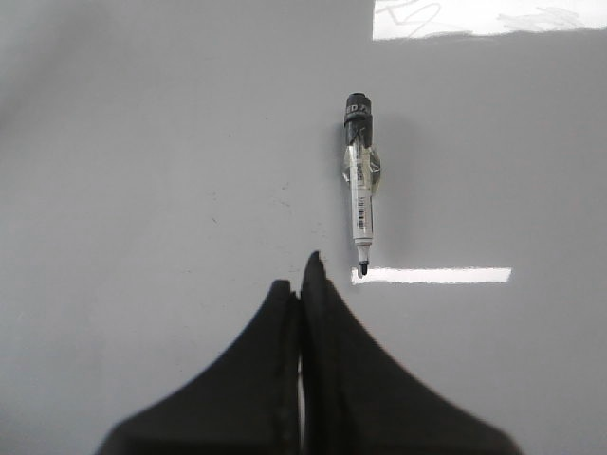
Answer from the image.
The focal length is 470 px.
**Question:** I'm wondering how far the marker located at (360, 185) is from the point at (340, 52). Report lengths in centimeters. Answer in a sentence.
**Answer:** The 3D distance between the point at (340, 52) and the marker located at (360, 185) comes to 12.2 centimetres.

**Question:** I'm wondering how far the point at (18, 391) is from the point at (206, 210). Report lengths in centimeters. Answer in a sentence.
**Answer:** The 3D distance between the point at (206, 210) and the point at (18, 391) comes to 18.4 centimetres.

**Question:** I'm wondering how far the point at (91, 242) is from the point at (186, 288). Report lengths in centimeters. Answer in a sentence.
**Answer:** The 3D distance between the point at (186, 288) and the point at (91, 242) comes to 8.4 centimetres.

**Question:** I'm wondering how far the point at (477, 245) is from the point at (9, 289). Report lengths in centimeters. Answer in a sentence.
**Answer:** The 3D distance between the point at (9, 289) and the point at (477, 245) comes to 35.5 centimetres.

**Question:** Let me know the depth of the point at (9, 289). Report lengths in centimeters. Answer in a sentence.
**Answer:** The camera's distance to the point at (9, 289) comes out to 35.8 centimetres.

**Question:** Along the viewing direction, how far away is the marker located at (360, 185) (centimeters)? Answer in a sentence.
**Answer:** The marker located at (360, 185) lies at roughly 34.4 centimetres from the camera.

